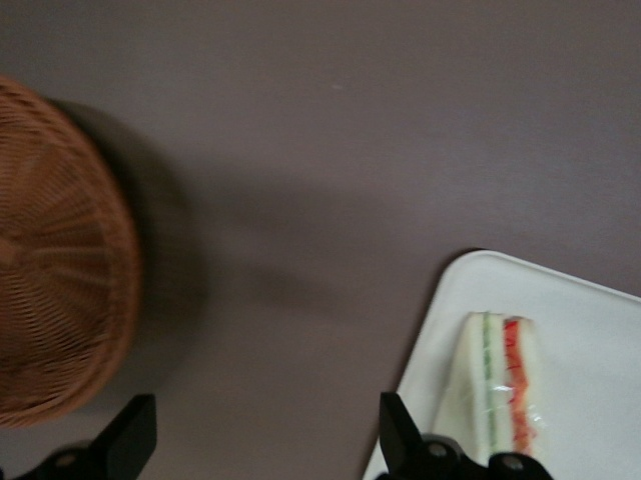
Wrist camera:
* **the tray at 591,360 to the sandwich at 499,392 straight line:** 8 centimeters
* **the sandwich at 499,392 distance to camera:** 30 centimeters
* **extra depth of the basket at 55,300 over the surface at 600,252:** 5 centimeters
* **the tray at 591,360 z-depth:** 31 centimeters
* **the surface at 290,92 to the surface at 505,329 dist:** 26 centimeters
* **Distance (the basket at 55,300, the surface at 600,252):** 46 centimeters
